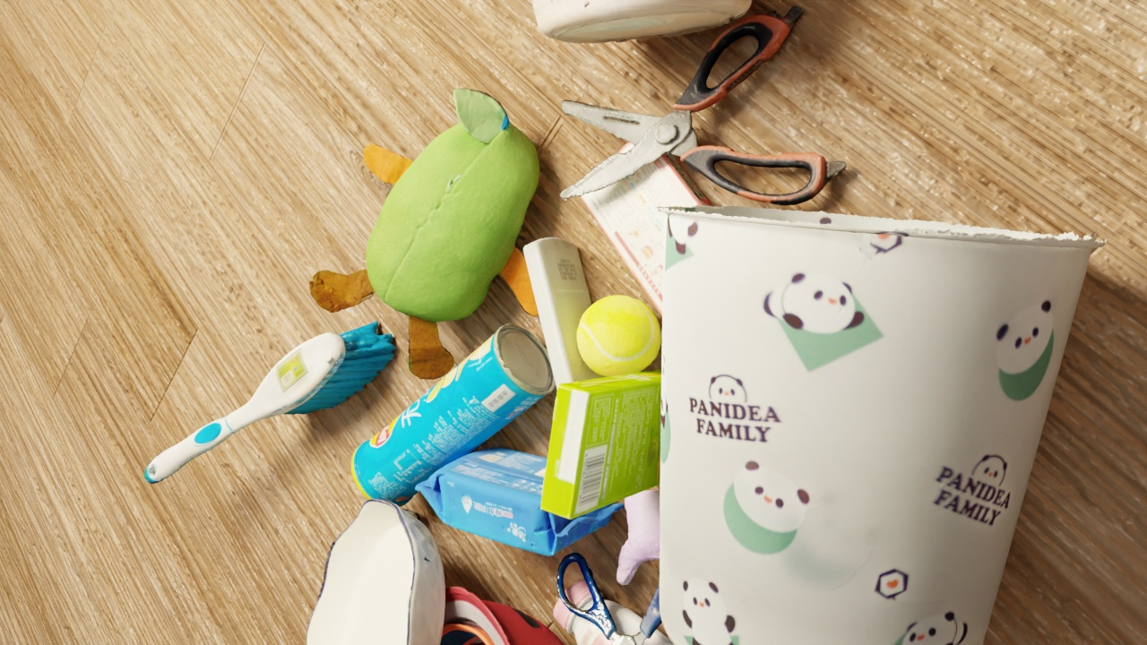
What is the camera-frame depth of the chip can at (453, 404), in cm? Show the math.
Opposite edges: (359, 489), (542, 345)
Physical size across the line of sight ≈ 20.8 cm
Size in the image = √((542 - 359)² + (489 - 345)²) = 233 px
Focal length ≈ 820 px
Depth = focal length · physical size / size in the image = 820 · 20.8 / 233 = 73.2 cm
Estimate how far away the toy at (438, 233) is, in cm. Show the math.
Opposite edges: (454, 91), (452, 367)
Physical size across the line of sight ≈ 24.3 cm
Size in the image = √((454 - 452)² + (367 - 91)²) = 276 px
Depth = focal length · physical size / size in the image = 820 · 24.3 / 276 = 72.2 cm
